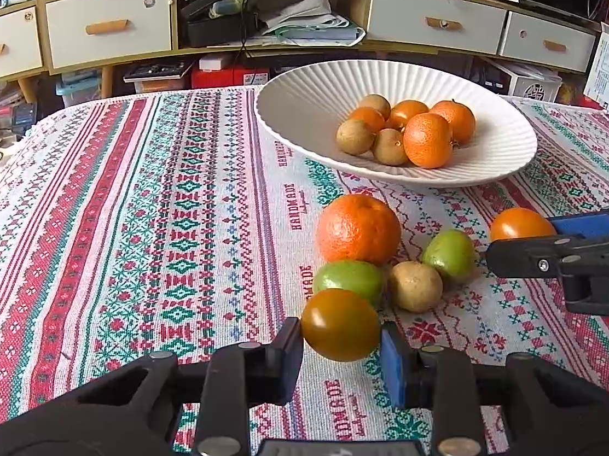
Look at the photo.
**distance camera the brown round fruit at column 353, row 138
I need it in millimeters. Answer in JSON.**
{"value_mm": 268}

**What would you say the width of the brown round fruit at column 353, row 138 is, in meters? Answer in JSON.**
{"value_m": 0.025}

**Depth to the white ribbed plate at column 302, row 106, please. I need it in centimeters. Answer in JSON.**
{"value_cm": 30.7}

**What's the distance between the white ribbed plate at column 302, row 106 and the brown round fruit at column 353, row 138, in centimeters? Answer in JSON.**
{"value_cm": 6.5}

